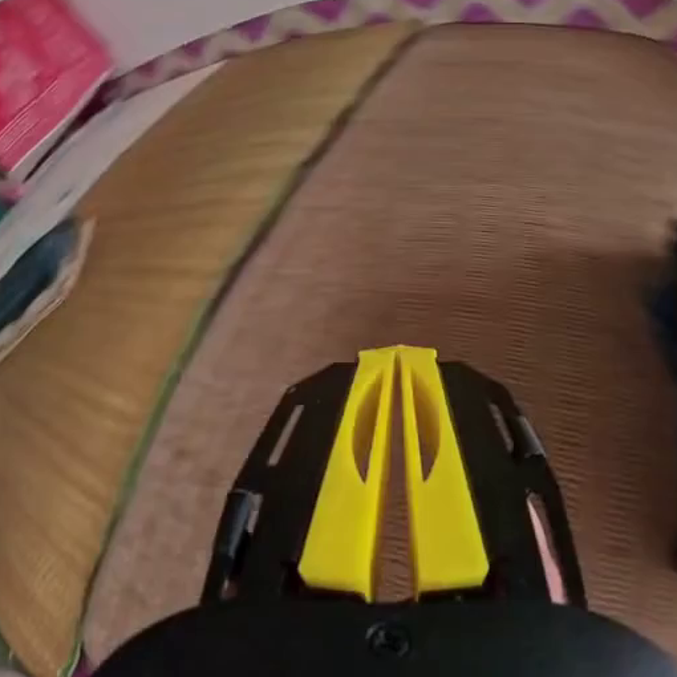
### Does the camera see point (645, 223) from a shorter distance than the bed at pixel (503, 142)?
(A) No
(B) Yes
B

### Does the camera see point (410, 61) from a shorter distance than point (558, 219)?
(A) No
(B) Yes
A

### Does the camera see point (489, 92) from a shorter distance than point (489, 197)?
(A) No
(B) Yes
A

